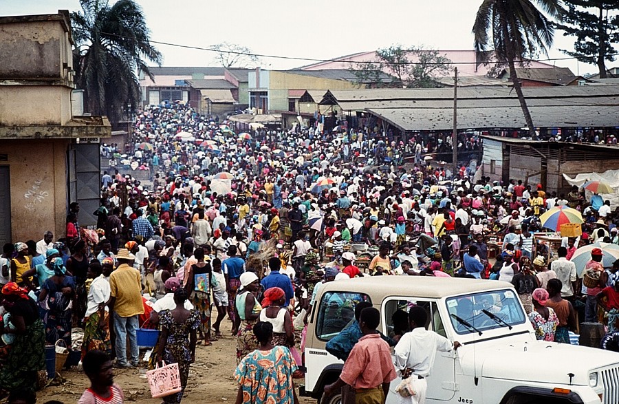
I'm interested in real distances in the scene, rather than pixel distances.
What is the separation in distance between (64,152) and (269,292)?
9364 millimetres

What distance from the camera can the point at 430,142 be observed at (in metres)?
37.1

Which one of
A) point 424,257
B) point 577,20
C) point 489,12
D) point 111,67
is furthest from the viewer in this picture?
point 577,20

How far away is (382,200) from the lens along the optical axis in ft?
74.7

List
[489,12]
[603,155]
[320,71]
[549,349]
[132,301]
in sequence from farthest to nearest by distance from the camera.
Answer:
[320,71], [489,12], [603,155], [132,301], [549,349]

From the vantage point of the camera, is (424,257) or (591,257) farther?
(424,257)

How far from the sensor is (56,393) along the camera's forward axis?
880cm

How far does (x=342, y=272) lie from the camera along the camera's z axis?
10.8 meters

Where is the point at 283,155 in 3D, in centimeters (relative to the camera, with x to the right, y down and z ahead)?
(-128, -223, 3816)

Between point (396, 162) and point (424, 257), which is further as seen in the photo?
point (396, 162)

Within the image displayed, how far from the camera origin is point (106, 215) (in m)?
17.9

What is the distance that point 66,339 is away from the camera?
31.6ft

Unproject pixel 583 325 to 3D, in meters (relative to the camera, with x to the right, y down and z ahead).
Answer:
(2.90, 1.31, 8.34)

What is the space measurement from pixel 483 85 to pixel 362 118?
10.4 meters

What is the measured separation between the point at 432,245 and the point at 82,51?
104ft

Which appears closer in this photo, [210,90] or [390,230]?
[390,230]

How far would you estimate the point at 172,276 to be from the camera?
11938 millimetres

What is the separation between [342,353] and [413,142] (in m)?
30.8

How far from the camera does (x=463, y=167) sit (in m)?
33.5

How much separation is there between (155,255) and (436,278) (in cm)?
827

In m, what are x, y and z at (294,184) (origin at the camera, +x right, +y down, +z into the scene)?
(-0.53, -0.61, 28.22)

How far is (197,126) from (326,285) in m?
51.4

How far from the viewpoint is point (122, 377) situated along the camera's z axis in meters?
9.43
